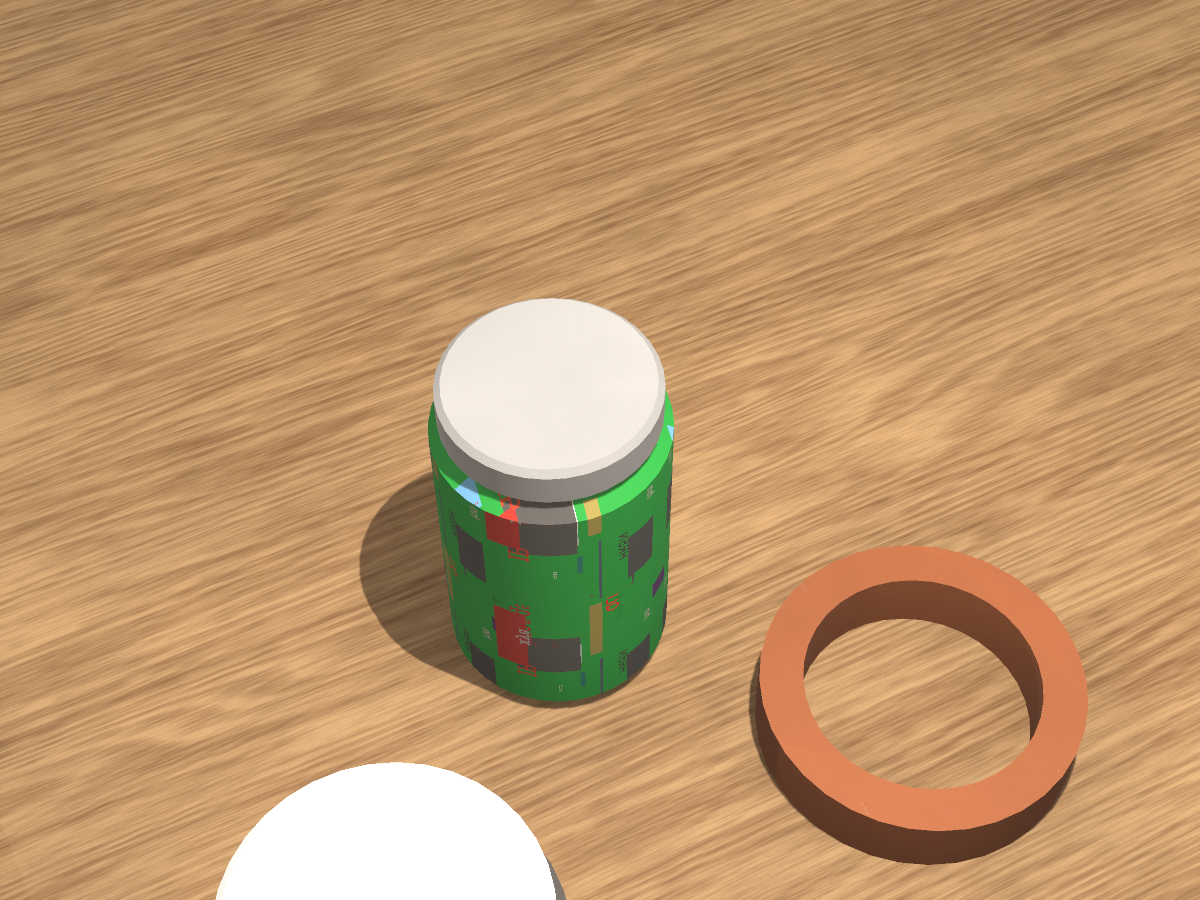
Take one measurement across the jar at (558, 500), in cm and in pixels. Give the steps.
Actual size ~ 7.0 cm
Endpoints: (436, 500), (670, 500)
Apparent size = 670 - 436 = 234 px
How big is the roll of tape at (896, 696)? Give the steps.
Actual size ~ 10.2 cm
Endpoints: (763, 646), (1072, 762)
Apparent size = sqrt((1072 - 763)**2 + (762 - 646)**2) = 330 px
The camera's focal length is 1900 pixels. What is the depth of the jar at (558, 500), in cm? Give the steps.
Depth = focal length * actual size / apparent size = 1900 * 7.0 / 234 = 56.8 cm
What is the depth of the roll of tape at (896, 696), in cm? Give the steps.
Depth = focal length * actual size / apparent size = 1900 * 10.2 / 330 = 58.7 cm
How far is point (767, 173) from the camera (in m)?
0.773
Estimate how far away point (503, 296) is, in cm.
73.4
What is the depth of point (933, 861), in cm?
58.9
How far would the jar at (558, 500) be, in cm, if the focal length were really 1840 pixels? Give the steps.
Depth = focal length * actual size / apparent size = 1840 * 7.0 / 234 = 55.0 cm
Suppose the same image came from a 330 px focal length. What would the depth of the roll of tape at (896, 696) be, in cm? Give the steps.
Depth = focal length * actual size / apparent size = 330 * 10.2 / 330 = 10.2 cm
